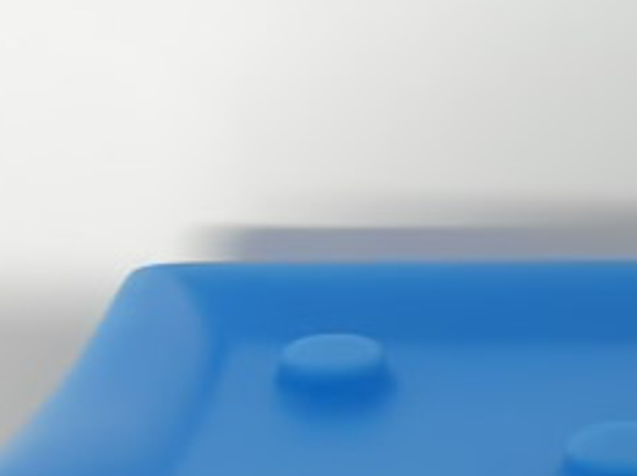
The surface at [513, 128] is zero millimetres above the work surface.
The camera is one hundred sixteen millimetres above the work surface.
